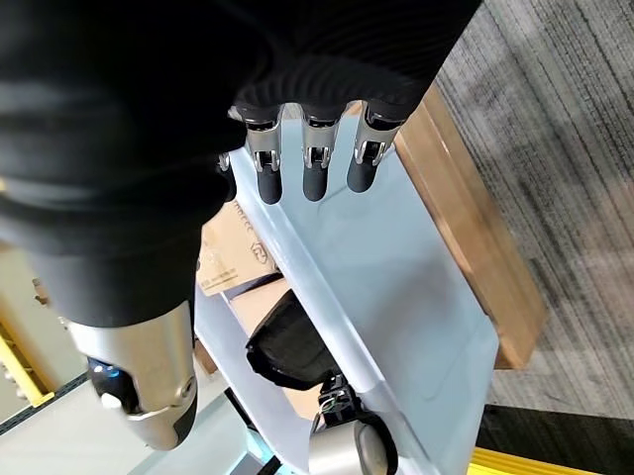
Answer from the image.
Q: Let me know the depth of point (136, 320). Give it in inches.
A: It's roughly 2.5 in from the lens.
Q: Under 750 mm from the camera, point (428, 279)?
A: Yes.
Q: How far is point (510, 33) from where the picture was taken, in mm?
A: Approximately 418 mm.
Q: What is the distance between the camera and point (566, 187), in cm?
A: Estimated at 46.7 cm.
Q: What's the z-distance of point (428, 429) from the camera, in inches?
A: That's 12.7 in.
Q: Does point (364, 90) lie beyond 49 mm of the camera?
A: Yes.
